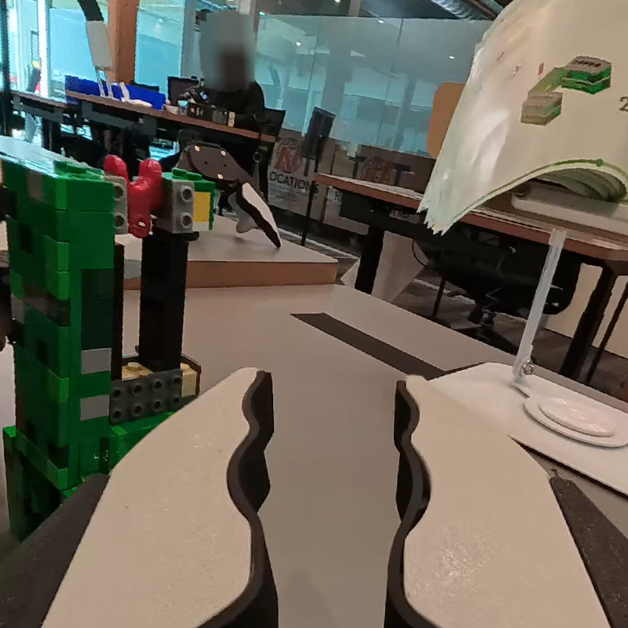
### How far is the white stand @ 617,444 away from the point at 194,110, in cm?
approximately 328.5 centimeters

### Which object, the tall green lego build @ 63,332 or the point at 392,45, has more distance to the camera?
the point at 392,45

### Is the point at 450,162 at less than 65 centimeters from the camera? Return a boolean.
true

